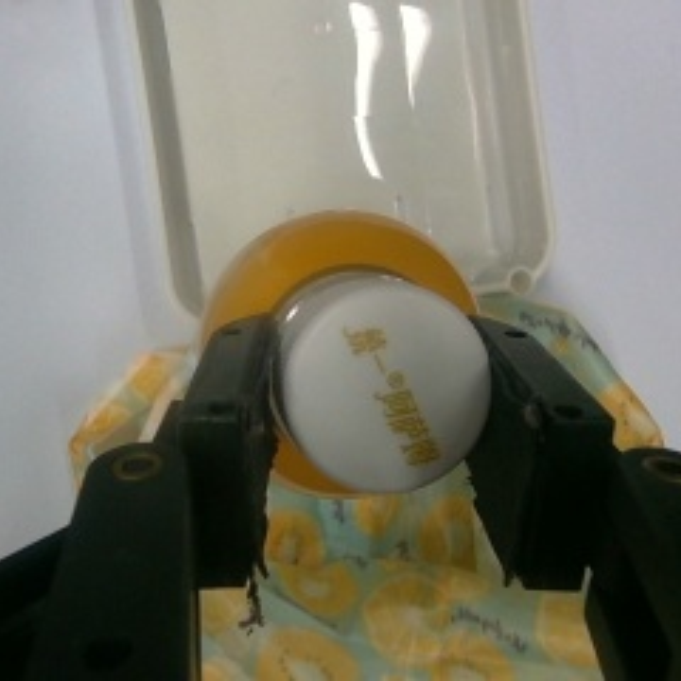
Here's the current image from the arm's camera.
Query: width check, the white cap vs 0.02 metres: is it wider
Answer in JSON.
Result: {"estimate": true}
